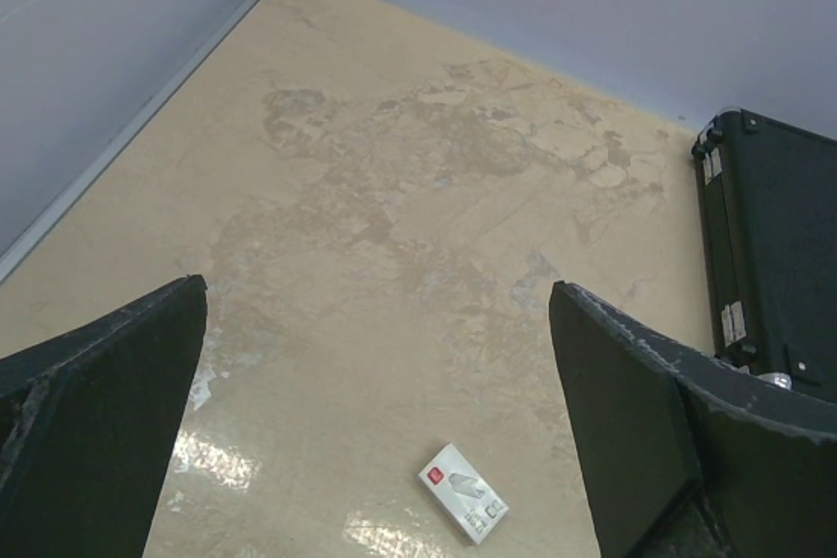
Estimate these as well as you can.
What's the grasp width for the small white card in centimetres?
2.9
Please tell me the depth of the black case as seen from the camera. [centimetres]
51.7
At what distance from the camera does the small white card appear in centimetres?
37.0
I need the actual distance from the black case at column 792, row 200 to the small white card at column 449, row 475, not the on-screen one. [centimetres]
38.6
